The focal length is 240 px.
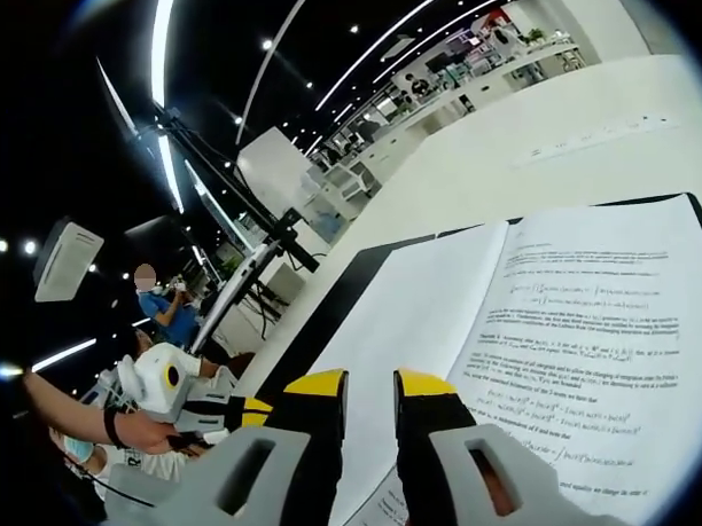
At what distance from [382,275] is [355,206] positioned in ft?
10.668

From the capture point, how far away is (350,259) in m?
0.454

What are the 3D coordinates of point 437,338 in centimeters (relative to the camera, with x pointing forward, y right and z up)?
(16.7, 6.4, -5.6)

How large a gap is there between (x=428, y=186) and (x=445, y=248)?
24.0 centimetres

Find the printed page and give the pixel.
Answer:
(586, 331)

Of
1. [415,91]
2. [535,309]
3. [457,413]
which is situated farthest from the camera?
[415,91]

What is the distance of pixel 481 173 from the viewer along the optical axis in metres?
0.316

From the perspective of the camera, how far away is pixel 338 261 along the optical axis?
0.494 m

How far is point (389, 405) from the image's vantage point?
5.95 inches

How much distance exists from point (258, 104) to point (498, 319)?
15.966ft

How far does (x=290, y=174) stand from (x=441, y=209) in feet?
14.523

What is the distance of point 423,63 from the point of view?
3.824m

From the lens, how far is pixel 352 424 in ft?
0.523

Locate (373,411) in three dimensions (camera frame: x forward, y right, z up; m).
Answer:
(0.157, 0.015, -0.111)

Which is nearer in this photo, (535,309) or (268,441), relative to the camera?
(268,441)

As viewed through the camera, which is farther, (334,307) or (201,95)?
(201,95)

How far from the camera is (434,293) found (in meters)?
0.208

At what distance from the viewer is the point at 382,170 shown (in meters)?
2.653
